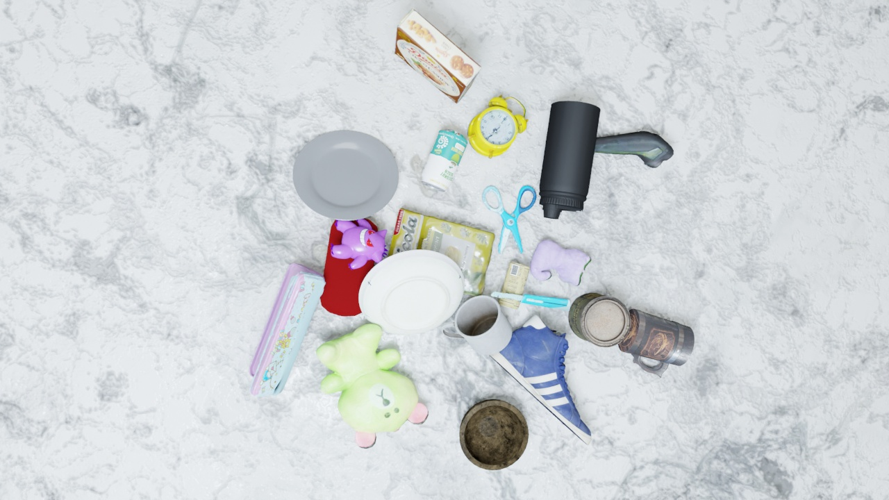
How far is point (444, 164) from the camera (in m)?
1.085
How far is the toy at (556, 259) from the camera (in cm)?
114.5
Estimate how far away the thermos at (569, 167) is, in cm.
111.7
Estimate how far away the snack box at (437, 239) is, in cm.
111.8
